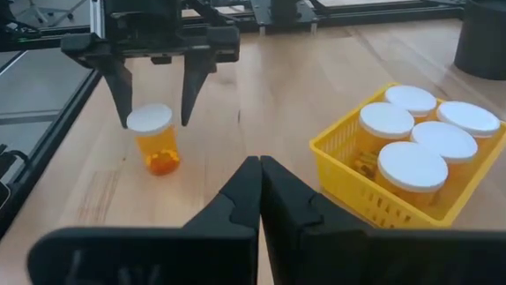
Q1. Tell me if the pill bottle at (149,118) is wider than 60 millimetres. Write 1 for yes and 0 for no.
A1. 0

Q2. hey which is further back, the white cap at (413,168) or the pill bottle at (149,118)
A2. the pill bottle

Q3. How far does the basket at (390,213) lie from the point of view of this shot? A rough figure will do. Spell it out.
A3. two hundred twenty-five millimetres

Q4. How long is the pill bottle at (149,118) from one end to the other? A rough figure will do. Spell it out.
A4. seventy-seven millimetres

Q5. So how far is the basket at (390,213) from the pill bottle at (149,118)? A rough figure will do. Spell it out.
A5. two hundred thirty millimetres

